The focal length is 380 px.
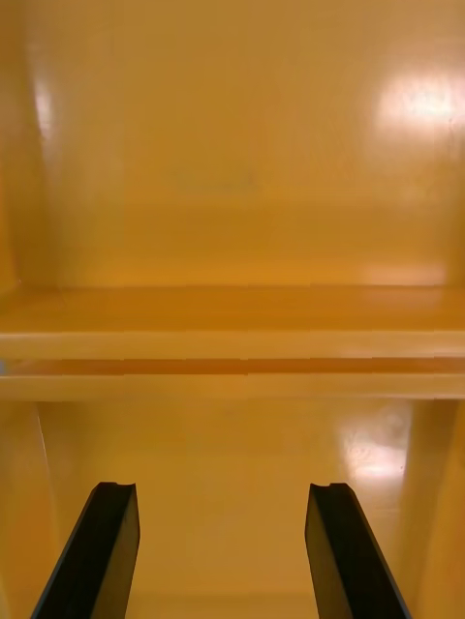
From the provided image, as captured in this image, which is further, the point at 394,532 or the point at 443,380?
the point at 394,532

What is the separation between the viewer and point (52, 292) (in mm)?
238

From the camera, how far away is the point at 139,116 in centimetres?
21.1

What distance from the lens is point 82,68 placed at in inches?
8.01

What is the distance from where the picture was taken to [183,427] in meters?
0.276

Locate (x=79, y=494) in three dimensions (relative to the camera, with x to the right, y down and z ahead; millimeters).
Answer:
(-113, 145, 296)

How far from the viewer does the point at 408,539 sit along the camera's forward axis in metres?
0.310

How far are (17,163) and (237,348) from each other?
6.56 inches

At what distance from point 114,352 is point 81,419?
0.116m

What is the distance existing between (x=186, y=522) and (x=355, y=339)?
21.9 cm

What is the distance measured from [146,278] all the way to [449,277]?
0.624ft

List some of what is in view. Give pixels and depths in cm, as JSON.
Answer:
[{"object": "yellow bin", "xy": [232, 192], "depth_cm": 22.4}]

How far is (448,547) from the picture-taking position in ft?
0.959

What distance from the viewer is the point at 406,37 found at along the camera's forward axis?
0.649 feet

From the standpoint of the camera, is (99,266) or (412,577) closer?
(99,266)

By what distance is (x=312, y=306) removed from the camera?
8.36 inches

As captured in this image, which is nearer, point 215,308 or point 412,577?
point 215,308

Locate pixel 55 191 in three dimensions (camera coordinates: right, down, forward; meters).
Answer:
(-0.099, -0.070, 0.224)
